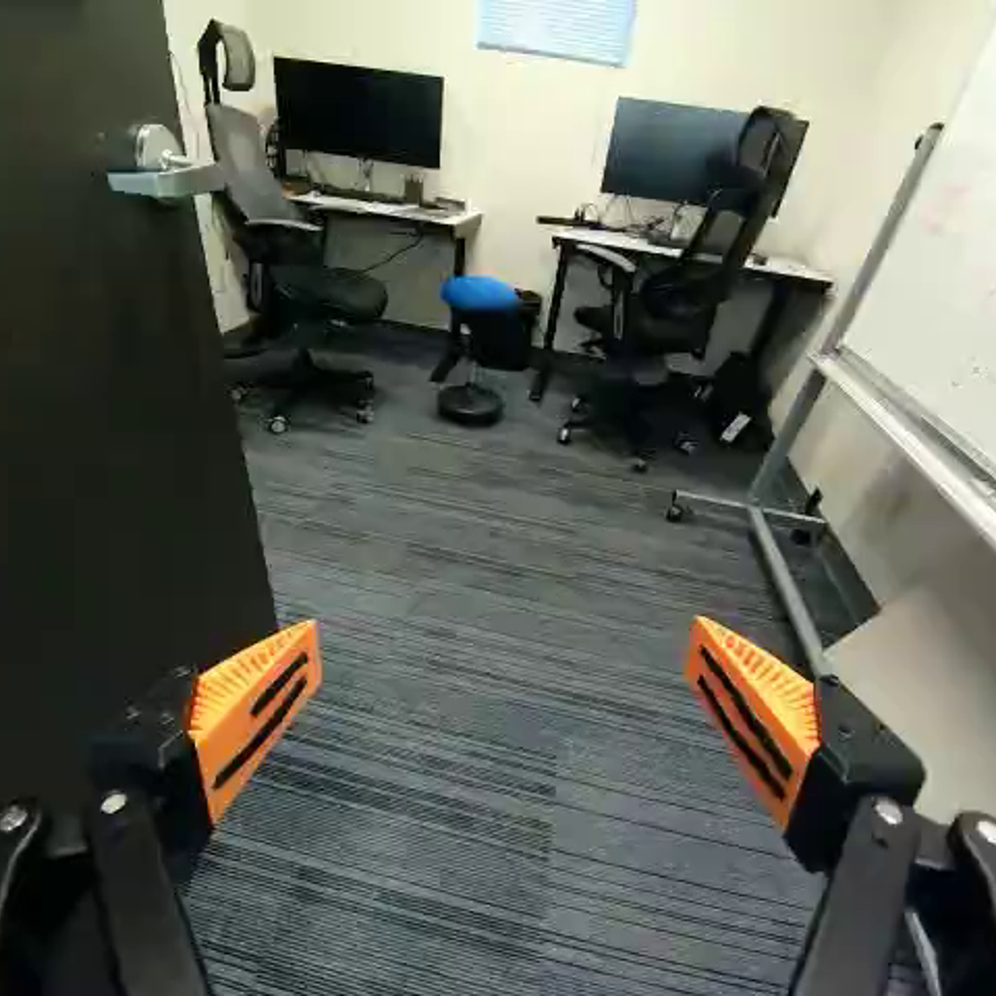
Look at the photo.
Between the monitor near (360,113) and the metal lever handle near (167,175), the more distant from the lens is the monitor.
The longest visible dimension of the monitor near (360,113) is 791 millimeters.
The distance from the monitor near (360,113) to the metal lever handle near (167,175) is 2419 millimeters.
